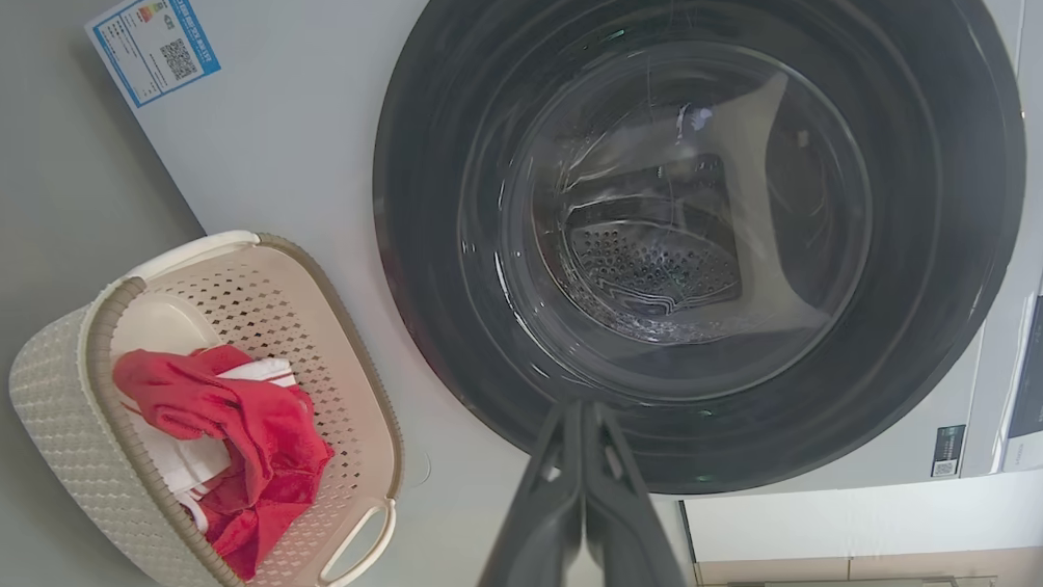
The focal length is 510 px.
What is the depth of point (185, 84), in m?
0.387
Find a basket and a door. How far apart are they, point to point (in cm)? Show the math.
Basket: at (62, 399), depth ≈ 27.3 cm
Door: at (425, 220), depth ≈ 38.4 cm
Gap across the image ≈ 21.2 cm
Depth gap = 38.4 - 27.3 = 11.1 cm
Straight-line distance = √(gap across the image² + depth gap²) = √(21.2² + 11.1²) = 23.9 cm
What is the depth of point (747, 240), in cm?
41.8
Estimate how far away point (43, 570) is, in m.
0.326
